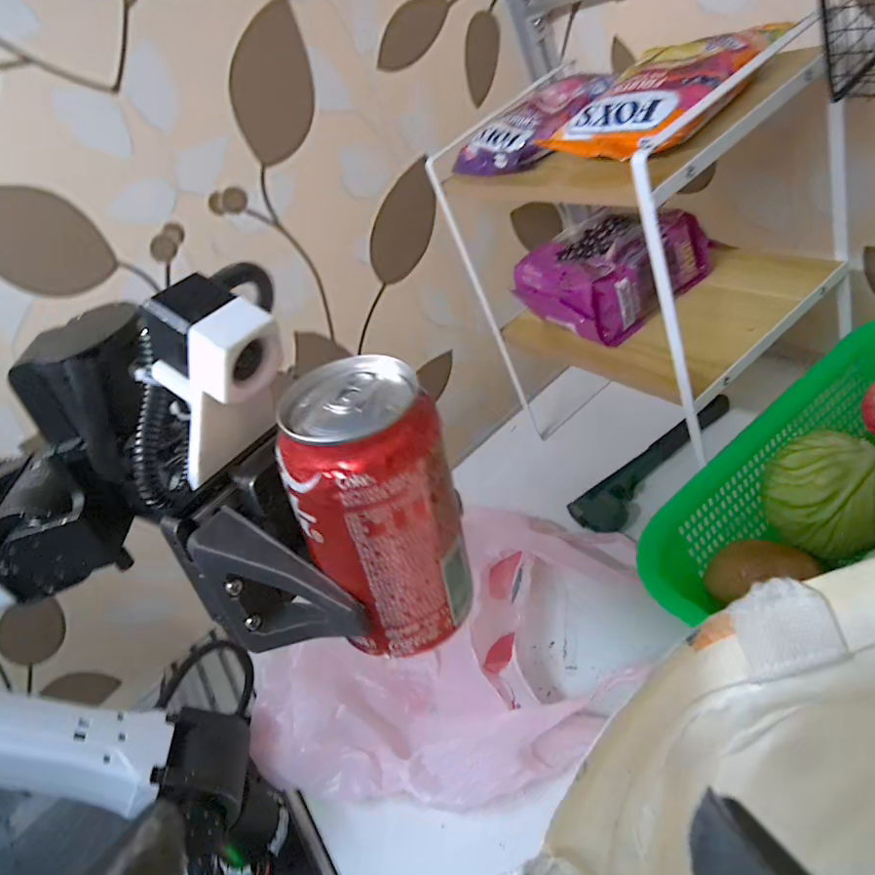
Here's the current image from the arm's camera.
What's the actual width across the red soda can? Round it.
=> 2 in
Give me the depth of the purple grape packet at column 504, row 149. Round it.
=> 23 in
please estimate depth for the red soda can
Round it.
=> 9 in
